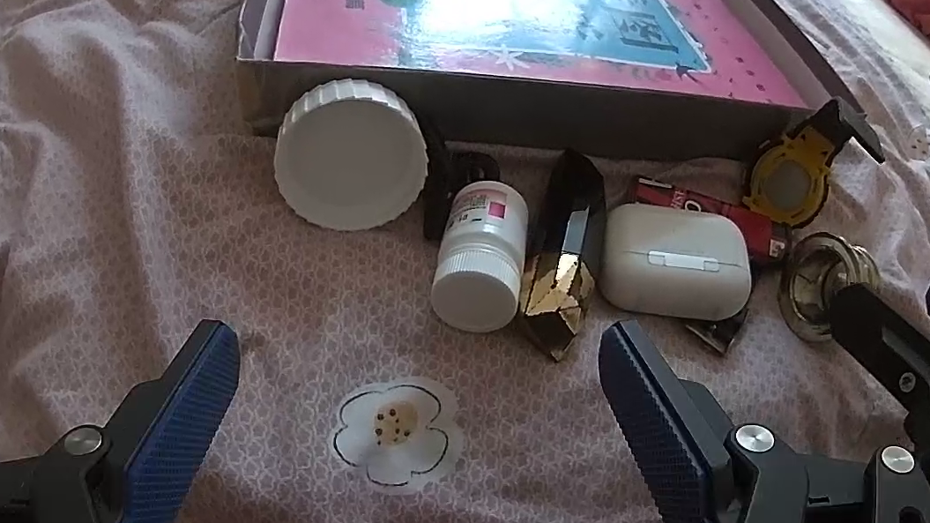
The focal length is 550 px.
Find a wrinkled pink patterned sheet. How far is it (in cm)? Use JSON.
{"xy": [3, 183], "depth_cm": 16.0}
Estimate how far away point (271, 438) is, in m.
0.126
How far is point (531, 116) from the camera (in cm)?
19.5
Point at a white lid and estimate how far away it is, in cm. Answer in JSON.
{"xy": [352, 155], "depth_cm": 17.1}
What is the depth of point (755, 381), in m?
0.154
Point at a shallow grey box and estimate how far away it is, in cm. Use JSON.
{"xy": [469, 108], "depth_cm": 19.0}
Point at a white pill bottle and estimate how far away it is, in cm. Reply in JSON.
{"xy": [484, 239], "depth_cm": 15.8}
